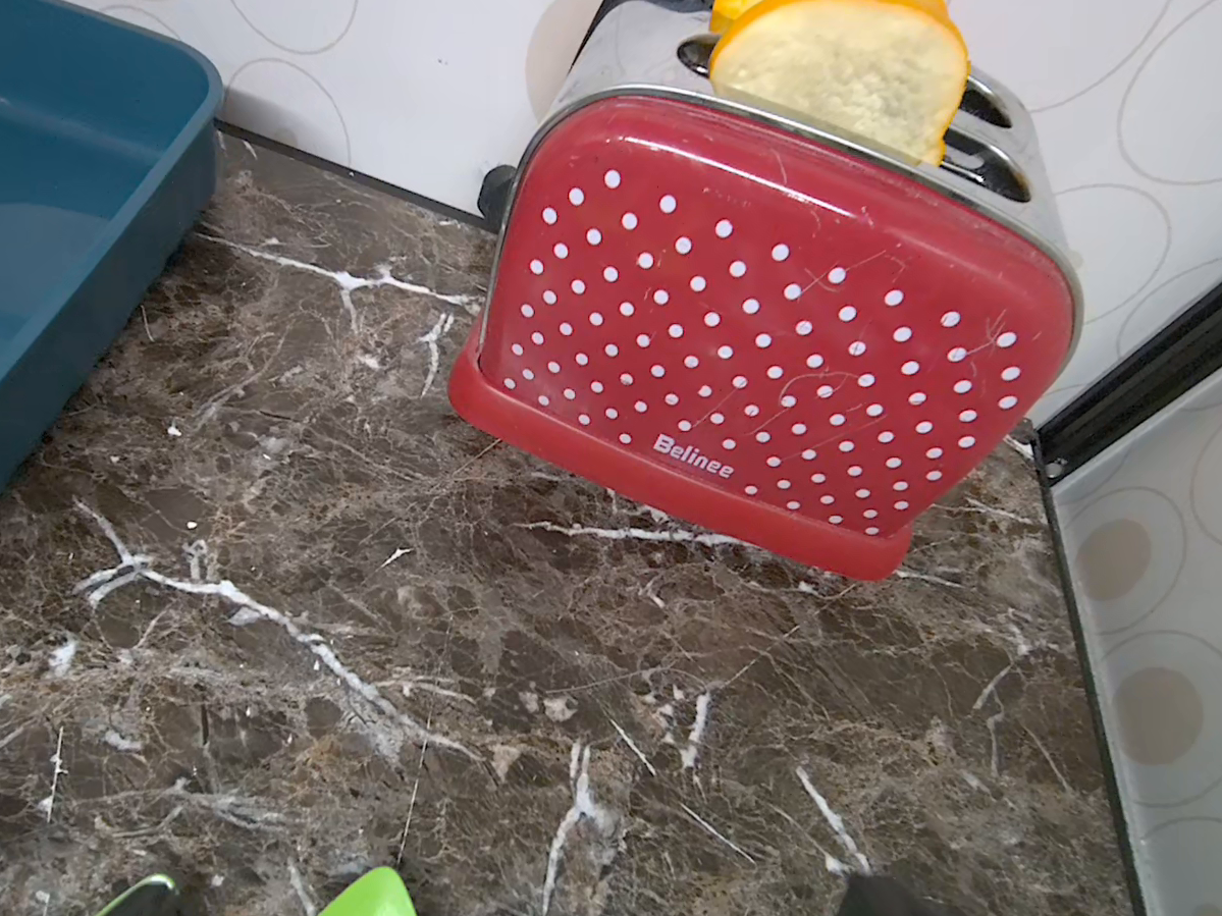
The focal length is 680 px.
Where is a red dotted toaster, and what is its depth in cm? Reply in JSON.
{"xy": [774, 330], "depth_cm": 29.5}
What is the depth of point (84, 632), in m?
0.306
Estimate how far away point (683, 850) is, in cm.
31.2
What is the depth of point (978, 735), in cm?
37.2
